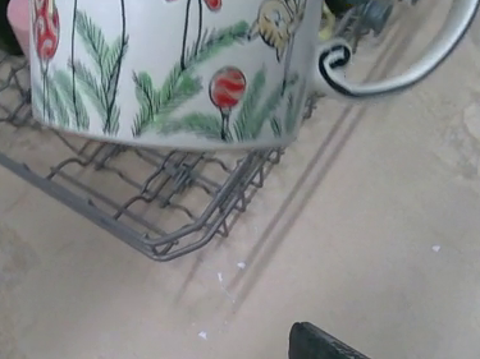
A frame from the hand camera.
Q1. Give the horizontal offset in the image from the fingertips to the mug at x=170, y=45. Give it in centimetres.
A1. 1.0 cm to the right.

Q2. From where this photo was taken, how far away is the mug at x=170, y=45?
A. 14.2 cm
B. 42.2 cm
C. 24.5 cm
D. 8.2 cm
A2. A. 14.2 cm

